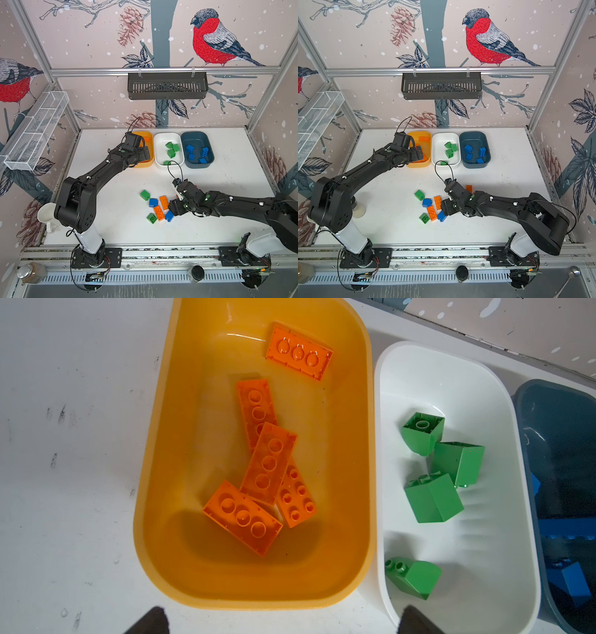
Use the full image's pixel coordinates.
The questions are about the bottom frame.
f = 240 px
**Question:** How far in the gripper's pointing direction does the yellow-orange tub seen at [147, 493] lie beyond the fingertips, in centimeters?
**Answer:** 6.8 centimeters.

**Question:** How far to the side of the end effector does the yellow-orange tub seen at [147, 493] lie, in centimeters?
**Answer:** 8.0 centimeters to the left.

